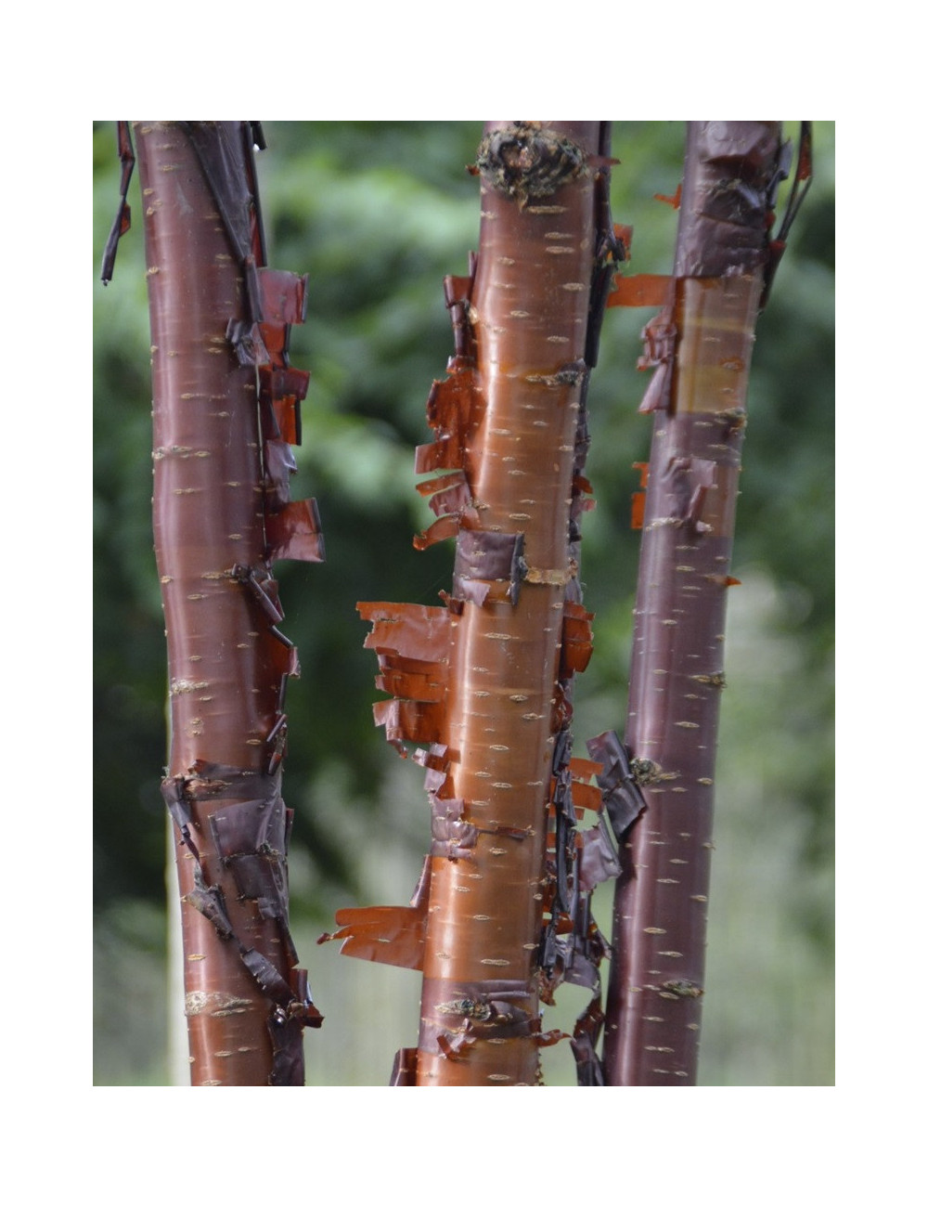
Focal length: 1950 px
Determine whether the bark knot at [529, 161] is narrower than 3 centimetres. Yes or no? No.
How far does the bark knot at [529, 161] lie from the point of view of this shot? About 111.8 centimetres.
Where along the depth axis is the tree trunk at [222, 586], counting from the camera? About 119.2 centimetres.
